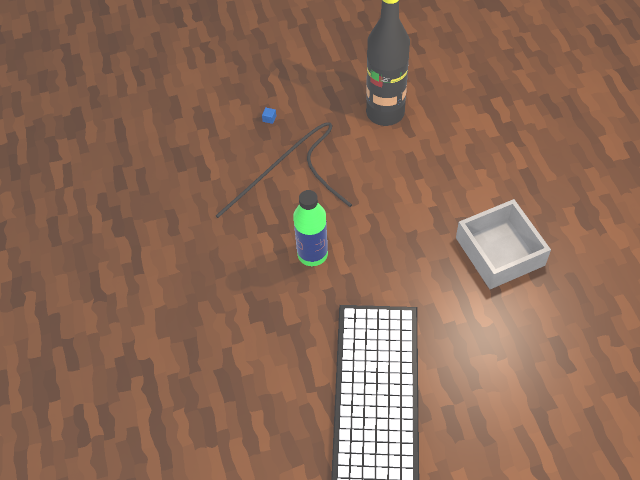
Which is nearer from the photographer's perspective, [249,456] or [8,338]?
[249,456]

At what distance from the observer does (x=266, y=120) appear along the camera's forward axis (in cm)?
162.6

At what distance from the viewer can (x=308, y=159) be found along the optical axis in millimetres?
1571

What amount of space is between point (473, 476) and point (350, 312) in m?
0.32

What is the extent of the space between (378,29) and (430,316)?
50.5cm

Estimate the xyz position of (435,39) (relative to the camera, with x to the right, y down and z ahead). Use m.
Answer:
(0.242, -0.421, 1.742)

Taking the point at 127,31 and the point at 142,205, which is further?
the point at 127,31

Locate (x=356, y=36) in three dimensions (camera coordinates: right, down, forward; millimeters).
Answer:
(77, -430, 1755)

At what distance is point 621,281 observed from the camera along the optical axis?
1411 mm

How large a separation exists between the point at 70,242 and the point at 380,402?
63.1cm

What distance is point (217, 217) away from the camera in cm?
151.3

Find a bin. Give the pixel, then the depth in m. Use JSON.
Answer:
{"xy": [502, 243], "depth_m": 1.458}

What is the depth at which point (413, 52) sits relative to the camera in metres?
1.72

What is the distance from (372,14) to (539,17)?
35.5cm

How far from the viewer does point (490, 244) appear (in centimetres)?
145.7

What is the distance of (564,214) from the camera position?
149.0cm

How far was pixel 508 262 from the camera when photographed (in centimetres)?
143.6
